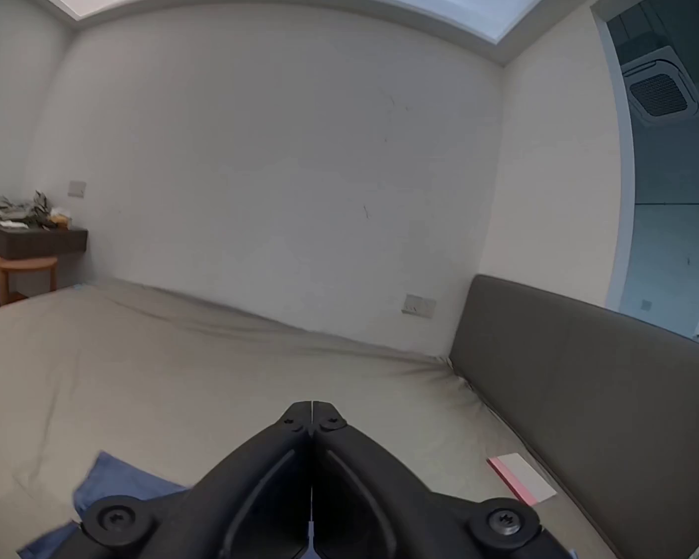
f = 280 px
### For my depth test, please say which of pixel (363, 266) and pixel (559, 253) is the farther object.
Pixel (363, 266).

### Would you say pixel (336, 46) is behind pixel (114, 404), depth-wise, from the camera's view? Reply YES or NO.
YES

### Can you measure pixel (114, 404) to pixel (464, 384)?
roughly 1.34 m

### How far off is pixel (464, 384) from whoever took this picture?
Somewhere near 1.21 m.

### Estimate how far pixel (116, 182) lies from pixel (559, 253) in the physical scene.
It comes to 2.23 m.

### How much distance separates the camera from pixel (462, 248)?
1.46 m from the camera.

